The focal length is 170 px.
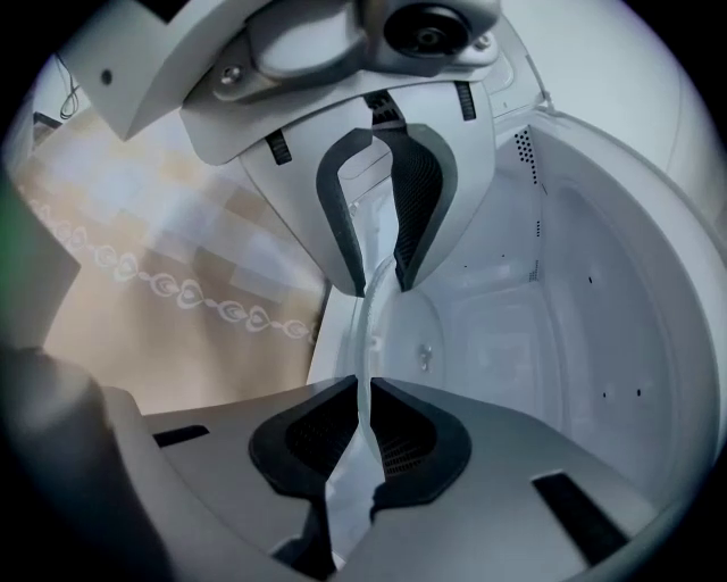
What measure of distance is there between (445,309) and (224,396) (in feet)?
1.108

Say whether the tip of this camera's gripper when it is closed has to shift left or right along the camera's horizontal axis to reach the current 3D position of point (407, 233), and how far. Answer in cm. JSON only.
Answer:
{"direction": "right", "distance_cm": 3.5}

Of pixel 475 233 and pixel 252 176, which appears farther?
pixel 475 233

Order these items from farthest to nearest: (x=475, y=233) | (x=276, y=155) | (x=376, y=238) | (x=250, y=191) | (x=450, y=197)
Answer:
(x=475, y=233), (x=376, y=238), (x=250, y=191), (x=450, y=197), (x=276, y=155)

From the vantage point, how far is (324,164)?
2.53 inches

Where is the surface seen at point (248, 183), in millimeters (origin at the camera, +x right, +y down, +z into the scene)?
(-105, -101, 122)

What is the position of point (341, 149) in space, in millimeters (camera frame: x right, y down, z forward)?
(-10, -63, 61)

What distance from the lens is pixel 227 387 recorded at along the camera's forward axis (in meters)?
0.087

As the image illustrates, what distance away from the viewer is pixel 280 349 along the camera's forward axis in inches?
4.72

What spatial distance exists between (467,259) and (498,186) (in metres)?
0.137

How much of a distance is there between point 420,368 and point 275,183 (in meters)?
0.221

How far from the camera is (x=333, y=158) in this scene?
6.4 cm

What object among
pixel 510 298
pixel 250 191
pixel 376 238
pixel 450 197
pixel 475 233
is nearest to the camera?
pixel 450 197

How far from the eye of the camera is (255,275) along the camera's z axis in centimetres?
11.9

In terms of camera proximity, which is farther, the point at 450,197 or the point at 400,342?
the point at 400,342

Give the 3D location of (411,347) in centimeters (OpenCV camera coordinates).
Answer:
(5.5, 6.1, 19.2)

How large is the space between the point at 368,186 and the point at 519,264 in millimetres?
262

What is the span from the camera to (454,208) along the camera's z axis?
83mm

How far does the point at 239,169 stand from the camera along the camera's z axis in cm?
11.6

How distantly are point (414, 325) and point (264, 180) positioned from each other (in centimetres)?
20.2

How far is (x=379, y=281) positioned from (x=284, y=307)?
9.0cm

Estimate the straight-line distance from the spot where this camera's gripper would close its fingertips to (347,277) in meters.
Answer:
0.064

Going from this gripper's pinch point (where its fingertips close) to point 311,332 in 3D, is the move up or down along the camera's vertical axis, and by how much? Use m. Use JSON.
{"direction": "up", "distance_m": 0.021}

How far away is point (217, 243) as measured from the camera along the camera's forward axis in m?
0.100

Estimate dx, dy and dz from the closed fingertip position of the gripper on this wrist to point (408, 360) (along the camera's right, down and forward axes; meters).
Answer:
(0.056, 0.021, 0.075)

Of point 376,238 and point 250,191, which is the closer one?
point 250,191

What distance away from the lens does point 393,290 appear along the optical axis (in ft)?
0.608
